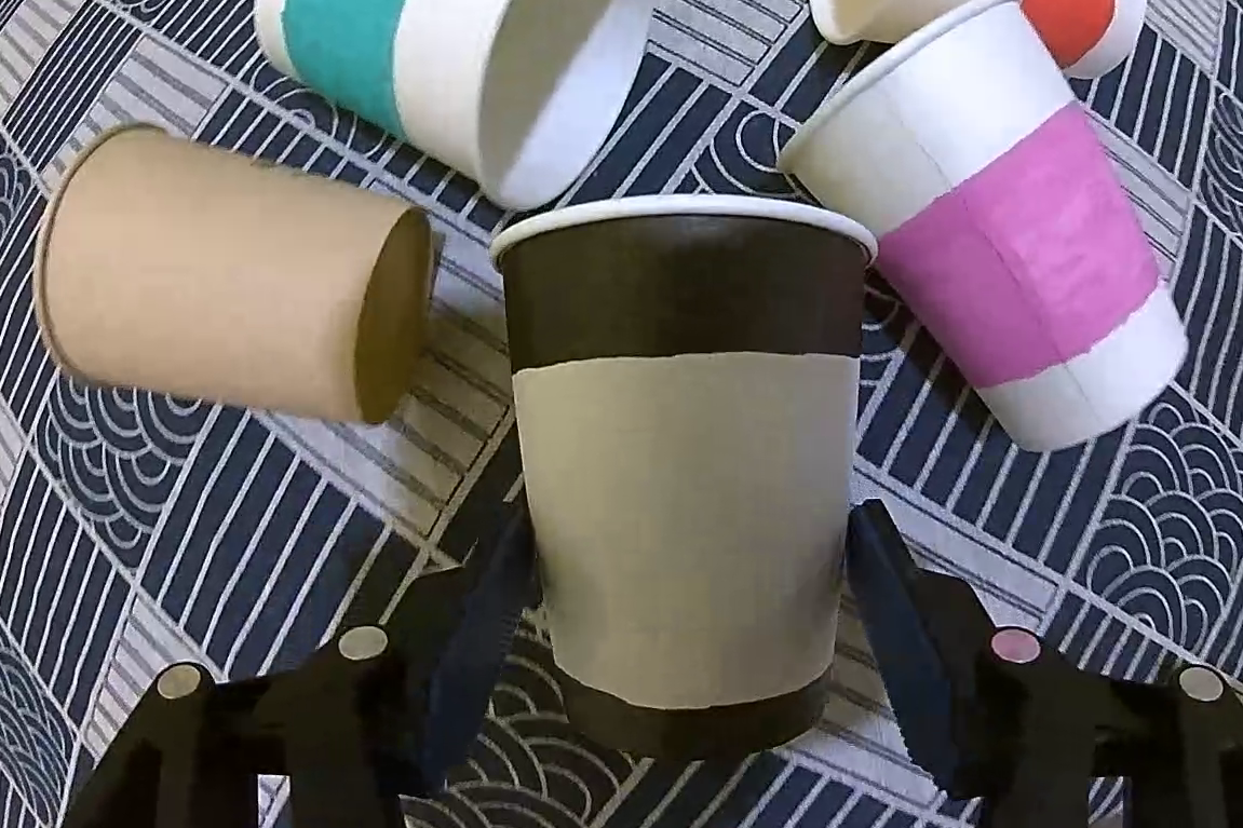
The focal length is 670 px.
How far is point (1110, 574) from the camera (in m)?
0.16
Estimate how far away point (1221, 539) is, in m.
0.16
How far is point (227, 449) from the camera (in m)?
0.15
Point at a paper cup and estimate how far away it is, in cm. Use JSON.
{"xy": [679, 446], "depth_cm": 9.4}
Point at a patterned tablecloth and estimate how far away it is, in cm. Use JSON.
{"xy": [150, 545], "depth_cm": 14.1}
